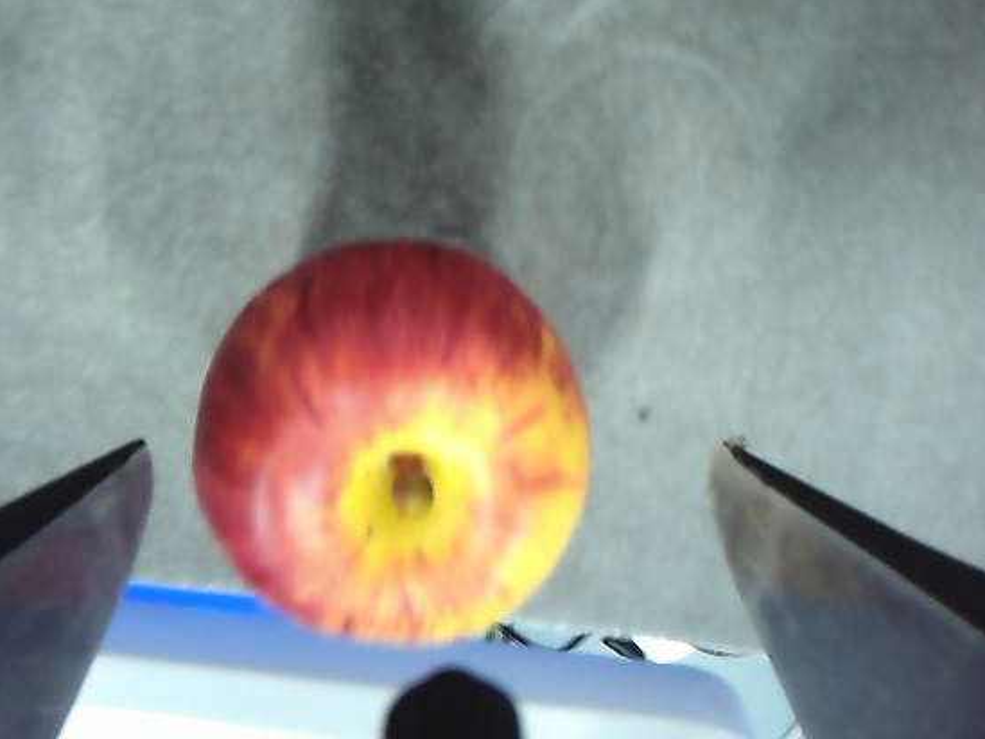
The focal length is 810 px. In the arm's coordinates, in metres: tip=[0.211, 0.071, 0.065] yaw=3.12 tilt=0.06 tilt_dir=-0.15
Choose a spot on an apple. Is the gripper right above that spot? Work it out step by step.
Apple: at (393, 460)
Going straight down, the gripper lands at: (442, 449)
Error right in the picture ≈ -0.009 m
Error up in the picture ≈ -0.003 m
Picture right, in the arm's axes = (cos(yaw), sin(yaw)) = (cos(3.12), sin(3.12)) = (-1.000, 0.022)
Picture up, in the arm's axes = (-sin(yaw), cos(yaw)) = (-0.022, -1.000)
Move = error right × picture right + error up × picture up = -0.009 × (-1.000, 0.022) + (-0.003) × (-0.022, -1.000) = (0.009, 0.003) m
New position = tip + move = (0.211, 0.071) + (0.009, 0.003) = (0.220, 0.074) m
Distance to move = √(0.009² + 0.003²) = 0.009 m
Lined up (within 0.02 m)? 0.009 < 0.02, so yes
